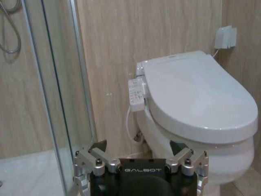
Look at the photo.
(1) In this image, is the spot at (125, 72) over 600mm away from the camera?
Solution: yes
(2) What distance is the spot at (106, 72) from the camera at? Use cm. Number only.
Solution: 101.6
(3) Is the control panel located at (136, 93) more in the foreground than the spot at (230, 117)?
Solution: no
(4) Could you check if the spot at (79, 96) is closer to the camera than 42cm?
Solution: no
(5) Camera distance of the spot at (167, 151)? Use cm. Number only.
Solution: 51.1
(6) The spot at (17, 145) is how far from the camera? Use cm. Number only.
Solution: 104.1
